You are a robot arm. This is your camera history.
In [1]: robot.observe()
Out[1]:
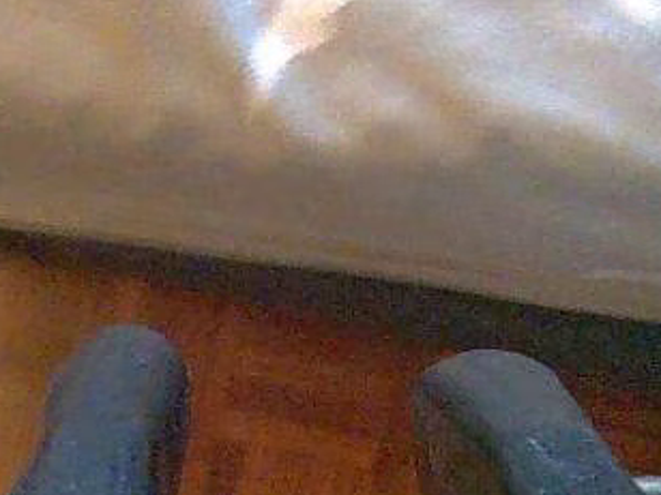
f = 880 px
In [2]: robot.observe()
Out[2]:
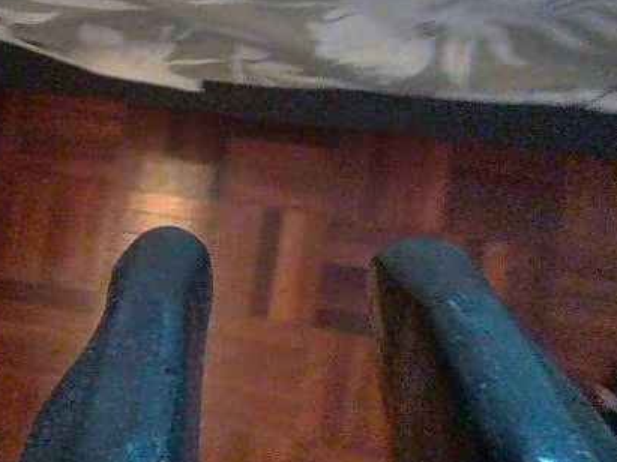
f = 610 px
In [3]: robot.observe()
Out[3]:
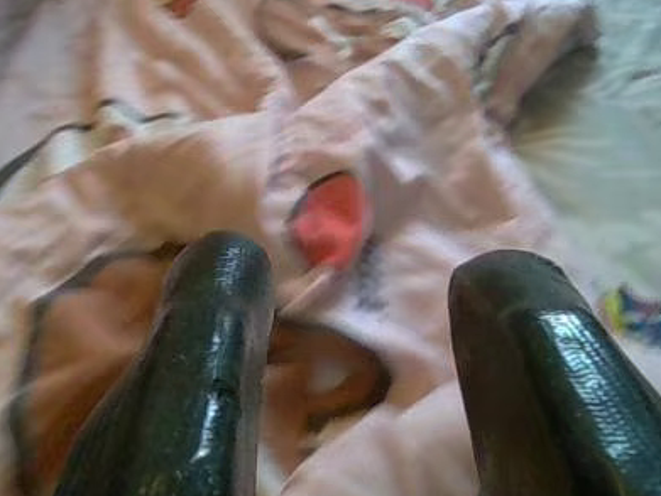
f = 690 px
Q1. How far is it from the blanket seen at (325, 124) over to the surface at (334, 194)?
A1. 54 mm

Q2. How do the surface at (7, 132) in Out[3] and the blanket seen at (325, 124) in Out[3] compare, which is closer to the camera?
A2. the blanket seen at (325, 124) in Out[3]

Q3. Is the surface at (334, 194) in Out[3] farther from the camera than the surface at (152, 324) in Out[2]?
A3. yes

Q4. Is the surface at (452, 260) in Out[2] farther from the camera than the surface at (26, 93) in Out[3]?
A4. no

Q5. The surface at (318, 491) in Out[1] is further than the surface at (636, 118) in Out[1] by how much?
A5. 419 mm

